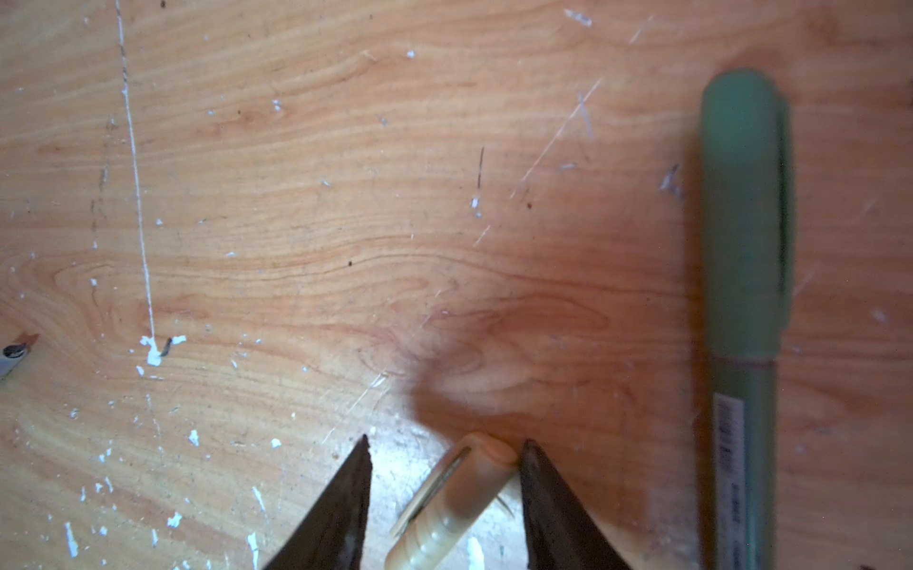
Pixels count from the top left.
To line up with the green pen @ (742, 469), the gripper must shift right.
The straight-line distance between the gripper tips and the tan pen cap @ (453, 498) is 1.1 centimeters.
